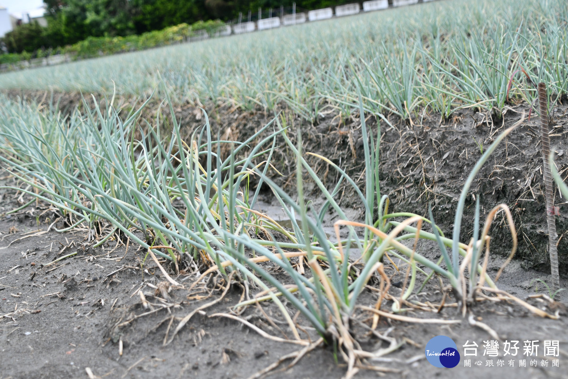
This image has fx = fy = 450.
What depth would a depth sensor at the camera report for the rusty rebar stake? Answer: Approximately 907 mm.
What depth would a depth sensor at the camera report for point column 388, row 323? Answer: Approximately 832 mm.
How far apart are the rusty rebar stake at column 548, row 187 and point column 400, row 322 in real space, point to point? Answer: Approximately 413 mm.
